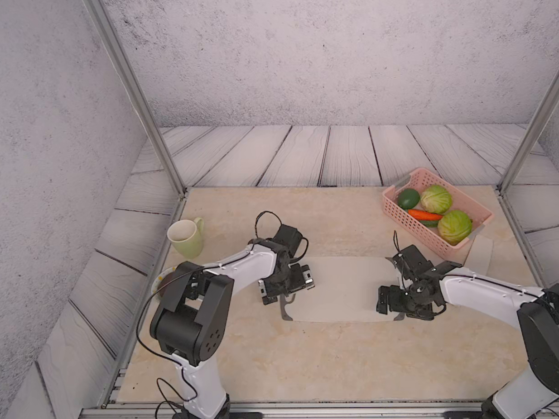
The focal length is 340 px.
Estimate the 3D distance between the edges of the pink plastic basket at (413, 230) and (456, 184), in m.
0.232
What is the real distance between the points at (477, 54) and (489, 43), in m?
0.036
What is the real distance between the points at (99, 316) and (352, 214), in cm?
76.2
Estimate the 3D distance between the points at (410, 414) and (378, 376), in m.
0.103
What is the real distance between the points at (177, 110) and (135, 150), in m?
0.172
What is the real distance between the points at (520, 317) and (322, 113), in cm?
77.9
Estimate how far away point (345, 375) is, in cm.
82.7
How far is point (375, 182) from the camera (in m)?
1.255
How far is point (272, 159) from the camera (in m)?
1.178
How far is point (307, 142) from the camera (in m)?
1.127
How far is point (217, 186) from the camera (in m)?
1.270
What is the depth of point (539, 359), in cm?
47.5
